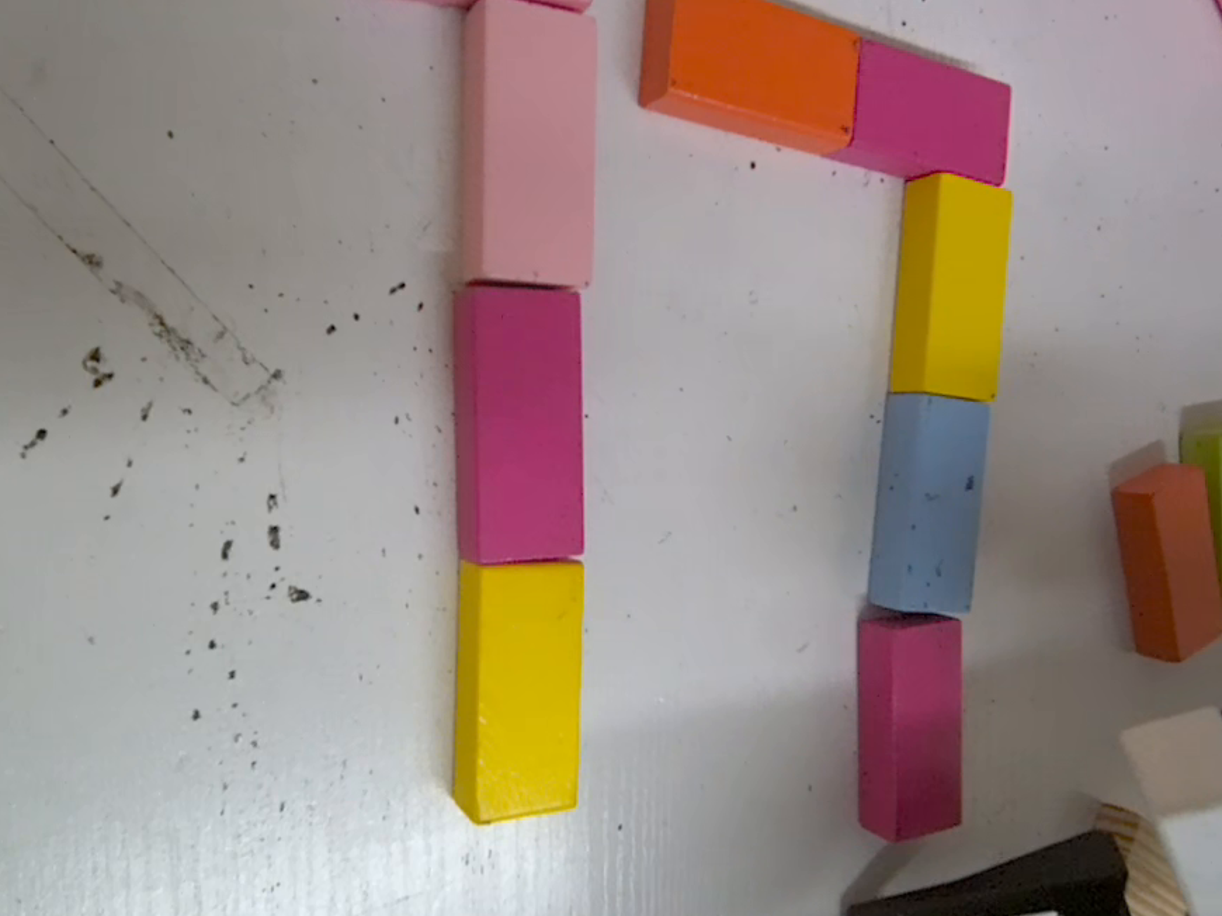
width (the magenta block located at x=908, y=646):
3.2cm
the yellow block located at x=524, y=600 major axis length:
5.7cm
the yellow block located at x=524, y=600 est. width:
3.0cm
measured depth of the magenta block located at x=908, y=646:
27.8cm
the magenta block located at x=908, y=646 measured length:
6.2cm
